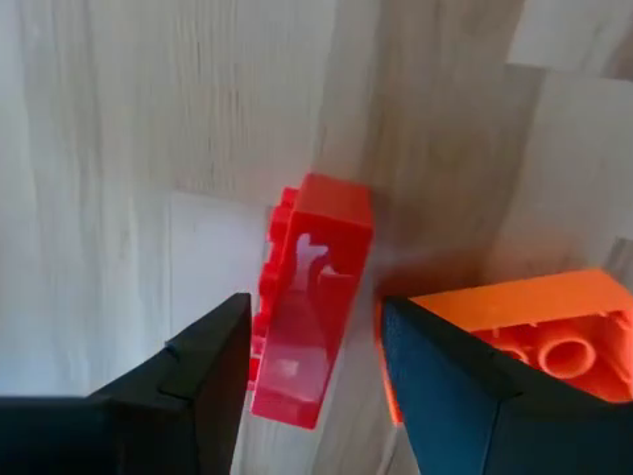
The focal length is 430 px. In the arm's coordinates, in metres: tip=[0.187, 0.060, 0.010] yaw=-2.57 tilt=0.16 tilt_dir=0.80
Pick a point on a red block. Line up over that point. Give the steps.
Red block: at (321, 223)
Where the gripper would land: (323, 315)
Offset right in the image ≈ -0.001 m
Offset up in the image ≈ 0.026 m
Image right, in the arm's axes = (cos(yaw), sin(yaw)) = (cos(-2.57), sin(-2.57)) = (-0.841, -0.541)
Image up, in the arm's axes = (-sin(yaw), cos(yaw)) = (0.541, -0.841)
Move = offset right × image right + offset up × image up = -0.001 × (-0.841, -0.541) + 0.026 × (0.541, -0.841) = (0.015, -0.021) m
Target = tip + move = (0.187, 0.060) + (0.015, -0.021) = (0.202, 0.039) m
Length of the move = √(0.015² + (-0.021)²) = 0.026 m
Lined up before moving (within 0.02 m)? 0.026 ≥ 0.02, so no
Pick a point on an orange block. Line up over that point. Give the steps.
Orange block: at (561, 321)
Where the gripper would land: (323, 315)
Offset right in the image ≈ 0.062 m
Offset up in the image ≈ -0.005 m
Image right, in the arm's axes = (cos(yaw), sin(yaw)) = (cos(-2.57), sin(-2.57)) = (-0.841, -0.541)
Image up, in the arm's axes = (-sin(yaw), cos(yaw)) = (0.541, -0.841)
Move = offset right × image right + offset up × image up = 0.062 × (-0.841, -0.541) + (-0.005) × (0.541, -0.841) = (-0.055, -0.029) m
Target = tip + move = (0.187, 0.060) + (-0.055, -0.029) = (0.132, 0.031) m
Length of the move = √((-0.055)² + (-0.029)²) = 0.062 m
Lined up before moving (within 0.02 m)? 0.062 ≥ 0.02, so no
